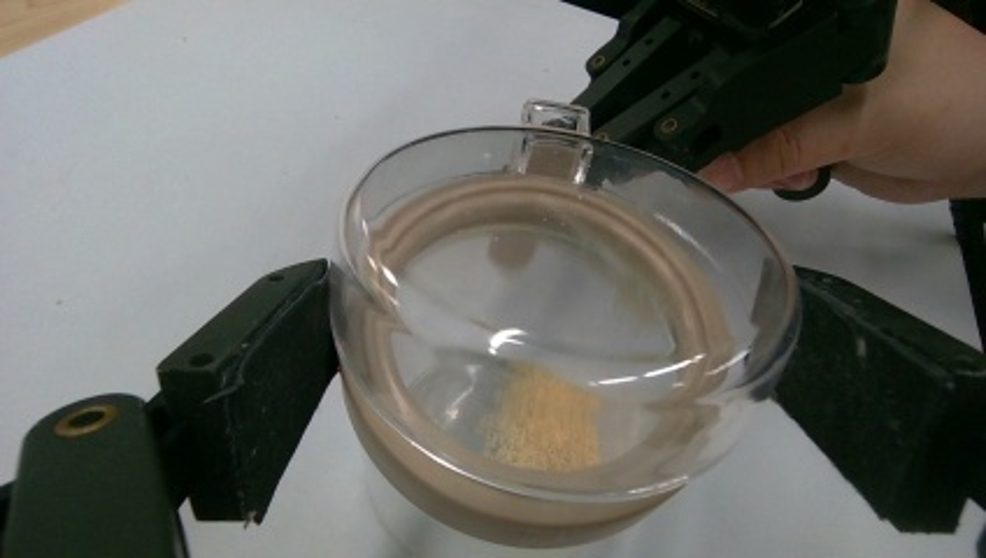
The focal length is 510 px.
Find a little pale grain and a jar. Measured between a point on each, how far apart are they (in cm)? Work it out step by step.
Little pale grain: at (542, 421), depth ≈ 7.8 cm
Jar: at (559, 315), depth ≈ 9.1 cm
Gap across the image ≈ 1.6 cm
Depth gap = 9.1 − 7.8 = 1.3 cm
Straight-line distance = √(gap across the image² + depth gap²) = √(1.6² + 1.3²) = 2.1 cm
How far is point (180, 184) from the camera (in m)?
0.23
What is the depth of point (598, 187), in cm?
10.9
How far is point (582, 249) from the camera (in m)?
0.10
